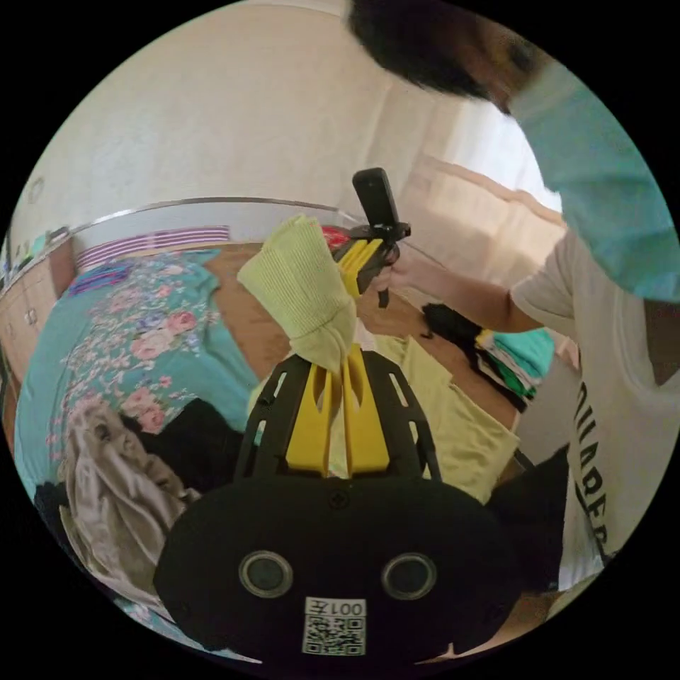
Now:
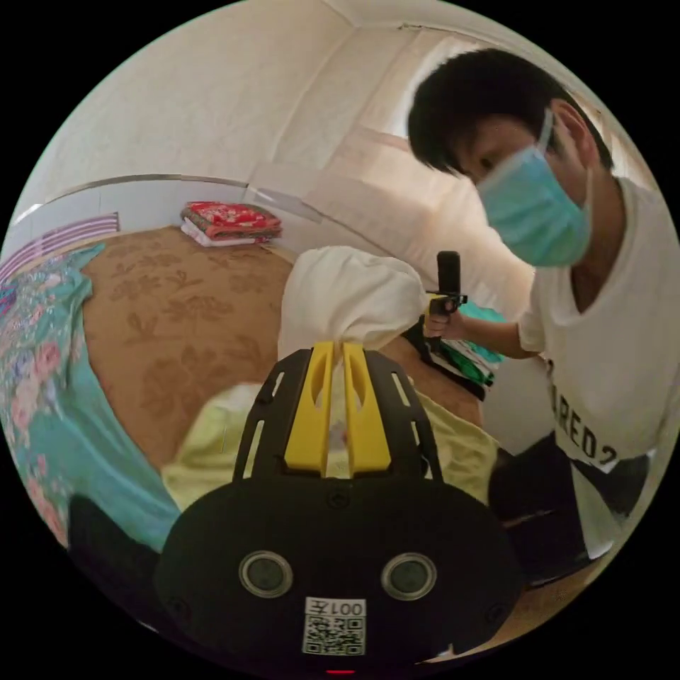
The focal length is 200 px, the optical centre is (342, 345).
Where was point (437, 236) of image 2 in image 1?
[495, 259]
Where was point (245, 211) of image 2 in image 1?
[336, 233]
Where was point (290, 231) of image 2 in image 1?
hidden
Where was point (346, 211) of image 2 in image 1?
[419, 236]
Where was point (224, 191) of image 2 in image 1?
[316, 212]
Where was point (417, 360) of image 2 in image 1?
[467, 367]
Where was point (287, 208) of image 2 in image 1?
hidden
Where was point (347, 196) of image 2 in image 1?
[420, 223]
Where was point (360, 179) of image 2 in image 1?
[431, 208]
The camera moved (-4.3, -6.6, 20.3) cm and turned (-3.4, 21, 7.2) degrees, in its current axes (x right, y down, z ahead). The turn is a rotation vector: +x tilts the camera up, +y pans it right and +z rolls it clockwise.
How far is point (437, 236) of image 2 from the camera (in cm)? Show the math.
Same point in image 1: (495, 259)
Lens distortion: too large to triangulate
Estimated depth ≈ 76.1 cm
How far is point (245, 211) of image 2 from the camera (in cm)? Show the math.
Same point in image 1: (336, 233)
Lens distortion: too large to triangulate
Estimated depth ≈ 87.7 cm
